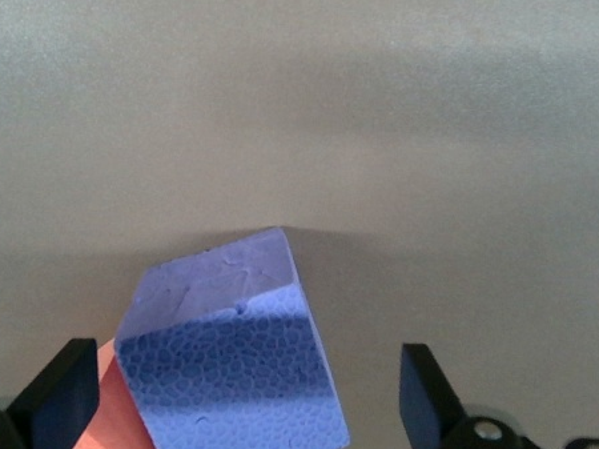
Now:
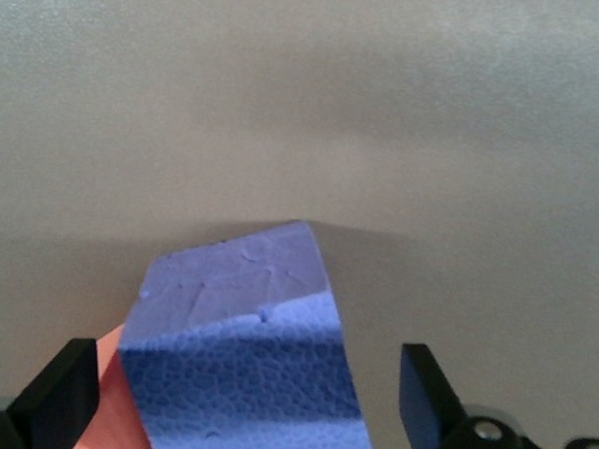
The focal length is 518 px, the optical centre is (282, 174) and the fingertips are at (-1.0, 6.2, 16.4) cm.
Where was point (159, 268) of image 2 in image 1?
[150, 277]
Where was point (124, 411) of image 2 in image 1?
[123, 405]
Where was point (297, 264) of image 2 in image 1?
[270, 264]
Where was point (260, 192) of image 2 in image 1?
[240, 202]
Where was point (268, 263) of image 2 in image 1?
[245, 265]
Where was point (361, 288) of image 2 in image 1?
[335, 285]
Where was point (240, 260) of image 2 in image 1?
[221, 265]
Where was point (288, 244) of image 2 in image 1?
[263, 248]
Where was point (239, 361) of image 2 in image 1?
[221, 350]
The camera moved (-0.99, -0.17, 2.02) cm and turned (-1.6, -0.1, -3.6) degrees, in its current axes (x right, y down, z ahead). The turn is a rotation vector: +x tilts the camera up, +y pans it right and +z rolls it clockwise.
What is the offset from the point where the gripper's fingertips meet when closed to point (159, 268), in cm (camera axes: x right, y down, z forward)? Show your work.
Same point in image 1: (150, 277)
Lens distortion: small
With the camera's turn undone = (150, 277) rotated by (1.6, 0.1, 3.6) degrees = (146, 254)
Parallax in y = 254 - 268 = -14 px
Pixels from centre = 254 - 174 = 80 px
Depth = (focal length · move down - pixels from centre · move ahead) / parallax = (518 · (-0.17) - 80 · 2.02) / (-14) = (-88.06 - 161.6) / (-14) = -249.66 / (-14) = 17.8 cm
Right of the camera = (x - centre x) · depth / focal length = (159 - 282) · 17.8 / 518 = -4.2 cm
Down from the camera = (y - centre y) · depth / focal length = (268 - 174) · 17.8 / 518 = 3.2 cm
From the fingertips = (right, down, depth) - fingertips = (-4.2, 3.2, 17.8) - (-1.0, 6.2, 16.4) = (-3.2, -3.0, 1.4) cm
Between the fingers? no
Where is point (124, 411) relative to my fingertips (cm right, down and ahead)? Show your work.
Same point in image 1: (123, 405)
Lens distortion: small
With the camera's turn undone = (123, 405) rotated by (1.6, 0.1, 3.6) degrees = (112, 378)
Parallax in y = 378 - 411 = -33 px
Pixels from centre = 378 - 174 = 204 px
Depth = (focal length · move down - pixels from centre · move ahead) / parallax = (518 · (-0.17) - 204 · 2.02) / (-33) = (-88.06 - 412.08) / (-33) = -500.14 / (-33) = 15.2 cm
Right of the camera = (x - centre x) · depth / focal length = (124 - 282) · 15.2 / 518 = -4.6 cm
Down from the camera = (y - centre y) · depth / focal length = (411 - 174) · 15.2 / 518 = 7.0 cm
From the fingertips = (right, down, depth) - fingertips = (-4.6, 7.0, 15.2) - (-1.0, 6.2, 16.4) = (-3.6, 0.8, -1.2) cm
Between the fingers? maybe
